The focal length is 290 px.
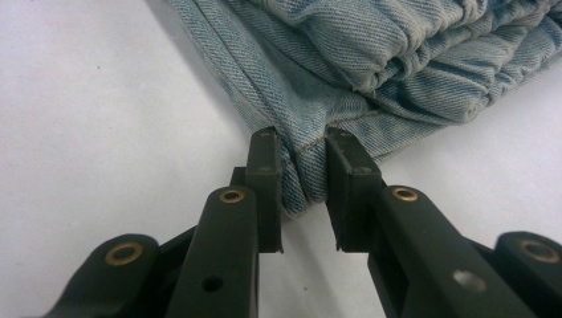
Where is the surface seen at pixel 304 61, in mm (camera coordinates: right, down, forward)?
(8, -34, 100)

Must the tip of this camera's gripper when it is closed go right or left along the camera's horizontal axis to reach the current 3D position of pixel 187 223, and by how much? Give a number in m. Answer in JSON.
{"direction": "left", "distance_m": 0.041}

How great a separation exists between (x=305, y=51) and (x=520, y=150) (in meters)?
0.116

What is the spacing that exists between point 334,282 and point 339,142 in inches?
2.14

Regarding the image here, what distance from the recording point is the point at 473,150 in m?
0.131

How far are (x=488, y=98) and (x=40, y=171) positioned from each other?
0.536 ft

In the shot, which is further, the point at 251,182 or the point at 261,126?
the point at 261,126

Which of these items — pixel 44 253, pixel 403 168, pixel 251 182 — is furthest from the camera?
pixel 403 168

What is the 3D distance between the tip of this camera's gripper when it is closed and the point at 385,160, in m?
0.036

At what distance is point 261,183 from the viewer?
0.071 meters

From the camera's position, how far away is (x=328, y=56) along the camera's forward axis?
0.088m

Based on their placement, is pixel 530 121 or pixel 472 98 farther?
pixel 530 121

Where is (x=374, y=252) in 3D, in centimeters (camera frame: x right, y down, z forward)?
(2.3, 2.3, 7.0)

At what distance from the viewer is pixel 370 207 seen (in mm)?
71

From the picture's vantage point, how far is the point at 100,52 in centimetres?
11.3

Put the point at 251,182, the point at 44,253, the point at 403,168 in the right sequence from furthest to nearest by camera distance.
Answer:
the point at 403,168 → the point at 44,253 → the point at 251,182

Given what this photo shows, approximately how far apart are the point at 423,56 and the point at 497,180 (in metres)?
0.076

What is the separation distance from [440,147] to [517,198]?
0.040m

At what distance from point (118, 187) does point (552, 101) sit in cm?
20.6

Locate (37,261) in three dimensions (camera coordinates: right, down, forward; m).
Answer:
(-0.077, 0.033, 0.091)

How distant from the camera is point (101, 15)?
11.8 centimetres

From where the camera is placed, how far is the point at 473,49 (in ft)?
0.327

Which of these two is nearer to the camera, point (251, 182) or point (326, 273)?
point (251, 182)

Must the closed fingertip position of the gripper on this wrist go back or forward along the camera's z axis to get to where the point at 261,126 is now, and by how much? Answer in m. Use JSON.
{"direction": "back", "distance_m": 0.017}

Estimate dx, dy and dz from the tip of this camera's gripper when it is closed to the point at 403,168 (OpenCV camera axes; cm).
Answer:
(4.3, -0.2, 1.0)

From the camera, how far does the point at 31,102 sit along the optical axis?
103 millimetres

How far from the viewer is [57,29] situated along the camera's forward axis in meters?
0.113
